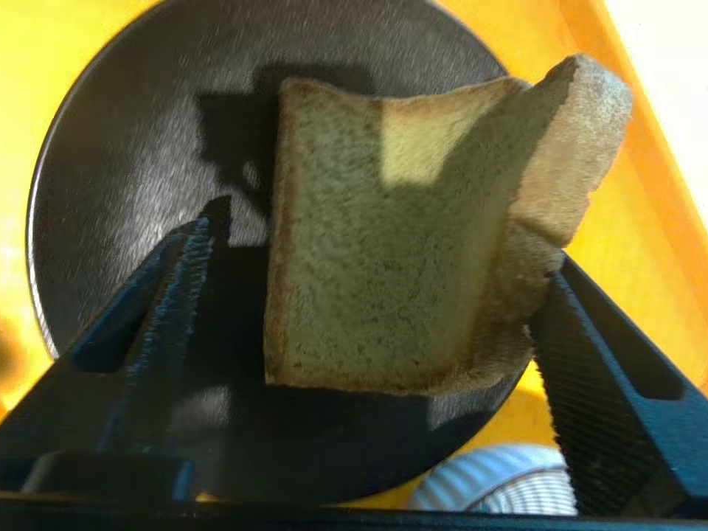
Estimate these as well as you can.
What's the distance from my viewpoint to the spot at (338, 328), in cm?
13.5 cm
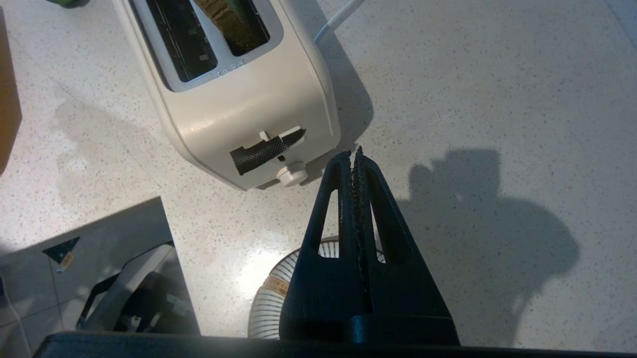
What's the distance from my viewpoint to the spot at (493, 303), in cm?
34.2 cm
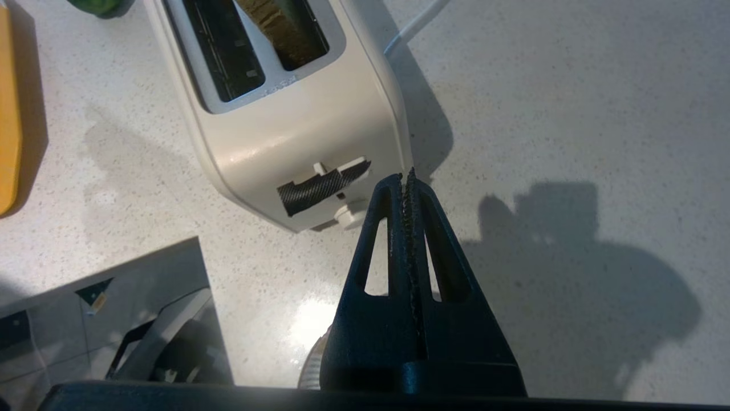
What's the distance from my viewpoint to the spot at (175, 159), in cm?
40.1 cm
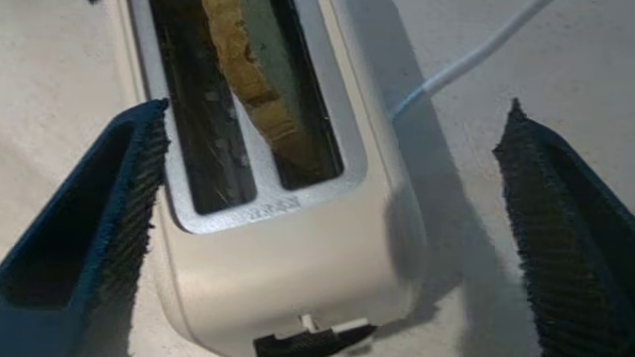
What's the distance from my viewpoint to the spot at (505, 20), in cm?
50.5 cm
